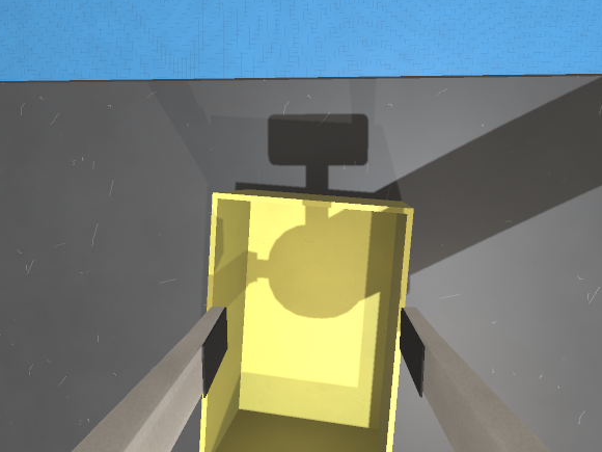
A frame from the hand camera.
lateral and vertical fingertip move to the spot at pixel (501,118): 11.8 cm to the right and 9.8 cm up
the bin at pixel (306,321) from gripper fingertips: 9.2 cm
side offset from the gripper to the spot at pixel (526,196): 13.4 cm to the right
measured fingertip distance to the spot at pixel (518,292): 14.9 cm
